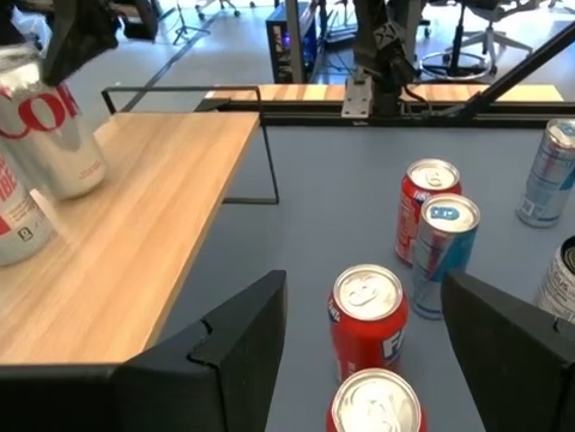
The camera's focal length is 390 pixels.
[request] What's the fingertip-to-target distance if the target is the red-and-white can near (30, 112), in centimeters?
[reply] 33.1
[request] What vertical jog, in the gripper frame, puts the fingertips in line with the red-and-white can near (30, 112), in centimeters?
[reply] 3.1 up
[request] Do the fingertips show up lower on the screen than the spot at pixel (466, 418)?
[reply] no
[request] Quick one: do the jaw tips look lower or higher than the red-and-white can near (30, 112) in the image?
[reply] lower
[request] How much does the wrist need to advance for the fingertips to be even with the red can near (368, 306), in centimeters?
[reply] 16.5
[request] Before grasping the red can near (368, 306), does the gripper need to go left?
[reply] no
